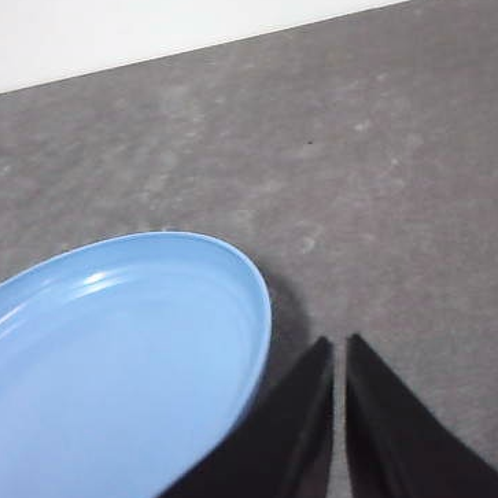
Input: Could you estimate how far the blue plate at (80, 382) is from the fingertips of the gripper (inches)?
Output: Approx. 9.0 inches.
